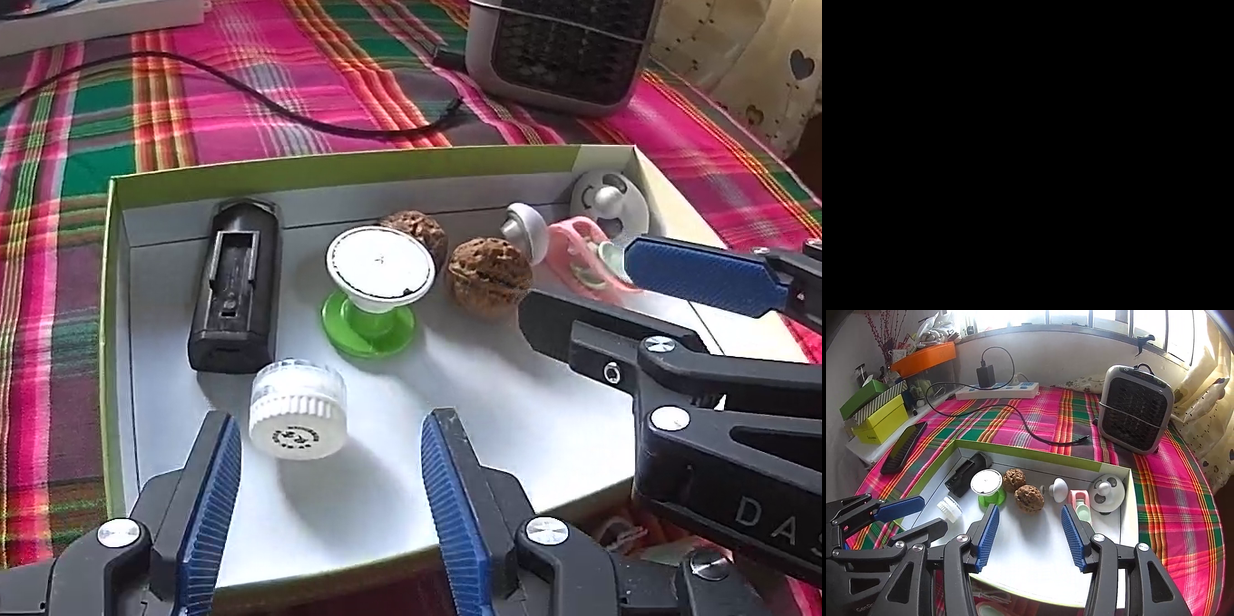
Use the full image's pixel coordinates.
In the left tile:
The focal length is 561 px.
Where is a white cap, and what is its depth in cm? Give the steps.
Location: (299, 423)
Edges: (249, 409), (346, 409)
Apparent size = 346 - 249 = 97 px
True size ~ 2.6 cm
Distance = focal length * true size / apparent size = 561 * 2.6 / 97 = 15.0 cm
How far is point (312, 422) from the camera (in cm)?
14.3
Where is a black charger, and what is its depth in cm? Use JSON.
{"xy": [239, 285], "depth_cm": 17.8}
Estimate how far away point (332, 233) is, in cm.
22.6
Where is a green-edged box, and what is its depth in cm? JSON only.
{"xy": [331, 167], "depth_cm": 21.0}
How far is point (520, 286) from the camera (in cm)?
19.2
